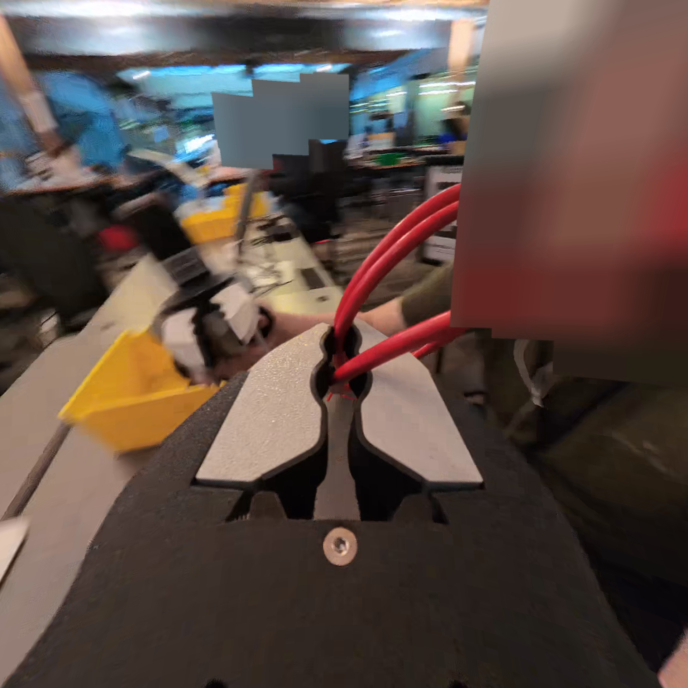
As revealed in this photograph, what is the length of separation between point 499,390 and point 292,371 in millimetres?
446

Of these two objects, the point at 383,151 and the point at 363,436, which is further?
the point at 383,151

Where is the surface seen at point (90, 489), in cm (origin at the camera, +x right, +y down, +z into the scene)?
(-34.9, 20.0, 39.7)

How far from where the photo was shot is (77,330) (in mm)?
1068

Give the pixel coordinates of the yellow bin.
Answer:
[126, 394]

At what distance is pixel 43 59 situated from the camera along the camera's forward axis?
4.068 meters

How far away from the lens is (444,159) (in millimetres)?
780

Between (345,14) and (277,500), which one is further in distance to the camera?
(345,14)

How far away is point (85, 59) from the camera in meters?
4.255

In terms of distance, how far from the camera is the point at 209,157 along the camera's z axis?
3.695 m

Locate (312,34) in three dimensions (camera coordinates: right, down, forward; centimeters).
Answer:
(-51.0, -502.3, 469.1)

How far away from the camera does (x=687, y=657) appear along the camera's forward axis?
19.2 centimetres

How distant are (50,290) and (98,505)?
1145mm

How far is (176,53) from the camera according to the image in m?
4.506

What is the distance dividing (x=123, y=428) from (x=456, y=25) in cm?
740.3

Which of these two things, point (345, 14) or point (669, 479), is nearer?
point (669, 479)

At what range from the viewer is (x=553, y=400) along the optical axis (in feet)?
1.207

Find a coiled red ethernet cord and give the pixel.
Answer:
[390,256]

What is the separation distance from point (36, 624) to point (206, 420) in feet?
1.383
